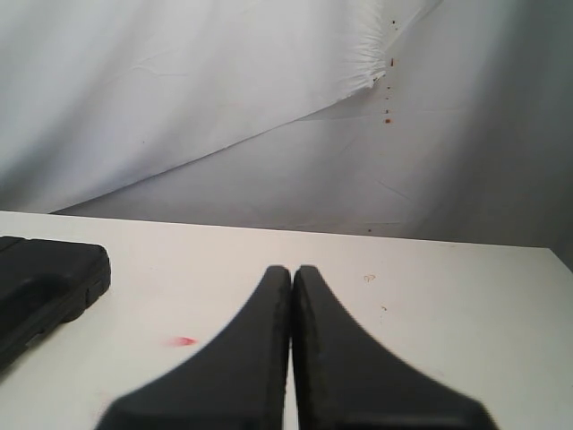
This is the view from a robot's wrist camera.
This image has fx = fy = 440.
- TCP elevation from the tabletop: 23.3 cm
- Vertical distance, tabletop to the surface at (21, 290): 4.8 cm
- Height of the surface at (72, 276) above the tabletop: 5.0 cm
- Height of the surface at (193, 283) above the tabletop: 0.0 cm
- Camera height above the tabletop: 30.8 cm
